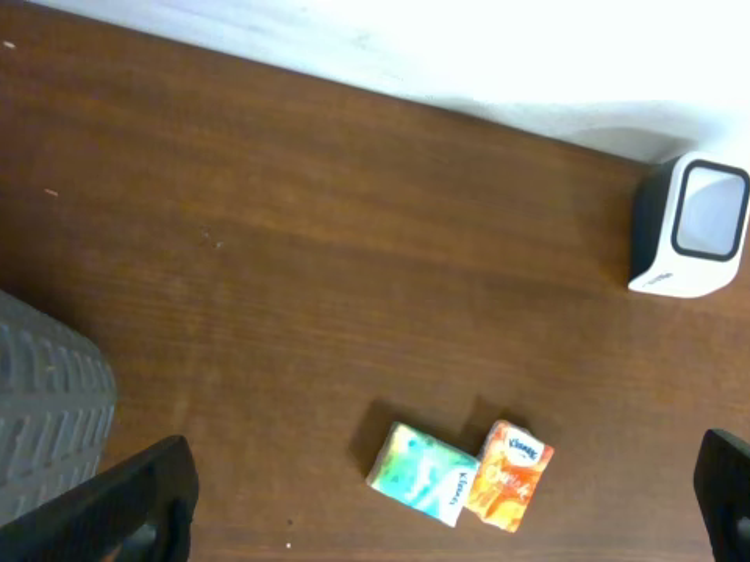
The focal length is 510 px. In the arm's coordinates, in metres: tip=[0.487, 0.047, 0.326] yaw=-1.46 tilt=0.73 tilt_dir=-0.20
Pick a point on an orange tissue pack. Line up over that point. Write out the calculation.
Orange tissue pack: at (516, 455)
Where the gripper would land: (337, 414)
Gap right in the image ~ 0.142 m
Gap up in the image ~ -0.031 m
Image right, in the arm's axes = (cos(yaw), sin(yaw)) = (cos(-1.46), sin(-1.46)) = (0.111, -0.994)
Image up, in the arm's axes = (-sin(yaw), cos(yaw)) = (0.994, 0.111)
Move = gap right * image right + gap up * image up = 0.142 * (0.111, -0.994) + (-0.031) * (0.994, 0.111) = (-0.015, -0.145) m
Goal = tip + move = (0.487, 0.047) + (-0.015, -0.145) = (0.472, -0.098) m
Distance to move = sqrt((-0.015)**2 + (-0.145)**2) = 0.146 m
Already lined up (within 0.02 m)? 0.146 >= 0.02, so no
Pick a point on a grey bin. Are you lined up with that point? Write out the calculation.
Grey bin: at (30, 372)
Where the gripper would land: (337, 414)
Gap right in the image ~ -0.144 m
Gap up in the image ~ 0.021 m
Image right, in the arm's axes = (cos(yaw), sin(yaw)) = (cos(-1.46), sin(-1.46)) = (0.111, -0.994)
Image up, in the arm's axes = (-sin(yaw), cos(yaw)) = (0.994, 0.111)
Move = gap right * image right + gap up * image up = -0.144 * (0.111, -0.994) + 0.021 * (0.994, 0.111) = (0.005, 0.145) m
Goal = tip + move = (0.487, 0.047) + (0.005, 0.145) = (0.492, 0.192) m
Distance to move = sqrt(0.005**2 + 0.145**2) = 0.145 m
Lined up (within 0.02 m)? 0.145 >= 0.02, so no
